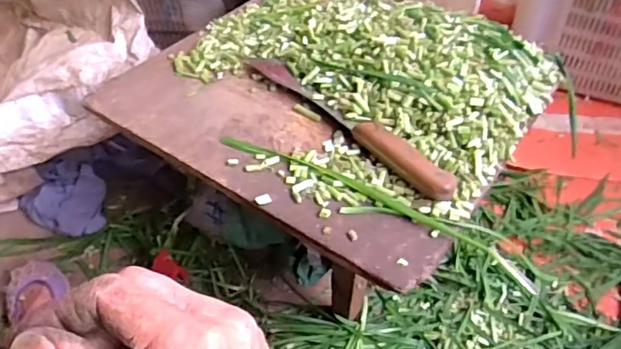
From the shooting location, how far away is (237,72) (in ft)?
2.138

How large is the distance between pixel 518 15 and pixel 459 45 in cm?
58.0

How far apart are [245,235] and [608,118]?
0.823m

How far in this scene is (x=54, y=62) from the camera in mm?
847

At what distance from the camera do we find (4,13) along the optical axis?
3.338ft

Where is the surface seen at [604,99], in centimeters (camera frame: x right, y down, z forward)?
(59.1, -15.2, 111.1)

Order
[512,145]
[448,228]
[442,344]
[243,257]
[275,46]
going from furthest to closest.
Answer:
[243,257] > [442,344] > [275,46] > [512,145] > [448,228]

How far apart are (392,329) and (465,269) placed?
14.7 cm

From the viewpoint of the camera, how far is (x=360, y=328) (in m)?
0.784

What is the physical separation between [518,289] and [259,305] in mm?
394

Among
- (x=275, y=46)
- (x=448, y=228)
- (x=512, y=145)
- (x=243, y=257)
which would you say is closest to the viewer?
(x=448, y=228)

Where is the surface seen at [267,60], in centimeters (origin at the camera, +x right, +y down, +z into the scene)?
(-5.1, -13.4, 65.0)

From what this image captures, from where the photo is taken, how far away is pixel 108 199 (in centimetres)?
101.9

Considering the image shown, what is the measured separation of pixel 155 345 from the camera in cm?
19.6

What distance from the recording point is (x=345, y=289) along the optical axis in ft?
2.432

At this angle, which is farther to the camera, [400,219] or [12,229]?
[12,229]

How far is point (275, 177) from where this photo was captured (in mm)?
537

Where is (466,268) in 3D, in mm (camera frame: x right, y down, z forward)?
(238, 143, 843)

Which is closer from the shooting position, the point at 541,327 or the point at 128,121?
the point at 128,121

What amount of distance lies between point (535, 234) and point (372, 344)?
0.352 metres

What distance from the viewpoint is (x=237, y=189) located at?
530mm

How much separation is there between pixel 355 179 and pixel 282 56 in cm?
20.5

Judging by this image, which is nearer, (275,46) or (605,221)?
(275,46)
